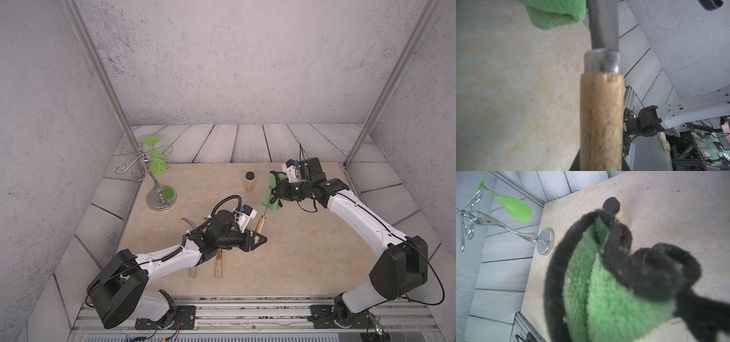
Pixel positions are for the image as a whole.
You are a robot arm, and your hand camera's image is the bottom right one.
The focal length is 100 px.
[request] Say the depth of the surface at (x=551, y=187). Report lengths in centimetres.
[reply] 49.9 centimetres from the camera.
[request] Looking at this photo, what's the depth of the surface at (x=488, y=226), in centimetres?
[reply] Somewhere near 48.3 centimetres.
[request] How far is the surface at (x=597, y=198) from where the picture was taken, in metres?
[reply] 0.390 metres or so.
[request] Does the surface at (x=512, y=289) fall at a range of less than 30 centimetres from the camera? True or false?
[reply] False.
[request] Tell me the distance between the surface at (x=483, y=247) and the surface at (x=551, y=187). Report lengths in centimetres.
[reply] Approximately 44.2 centimetres.
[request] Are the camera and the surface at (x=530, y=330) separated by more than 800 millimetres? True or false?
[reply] False.
